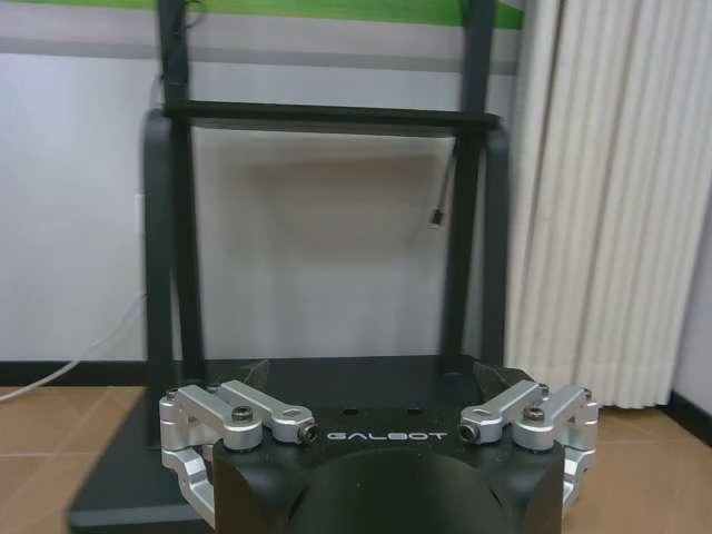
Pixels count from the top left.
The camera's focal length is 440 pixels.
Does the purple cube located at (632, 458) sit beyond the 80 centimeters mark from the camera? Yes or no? purple cube not found
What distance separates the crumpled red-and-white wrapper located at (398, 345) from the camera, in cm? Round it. no crumpled red-and-white wrapper in view
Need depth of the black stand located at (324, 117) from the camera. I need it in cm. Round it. 59 centimeters
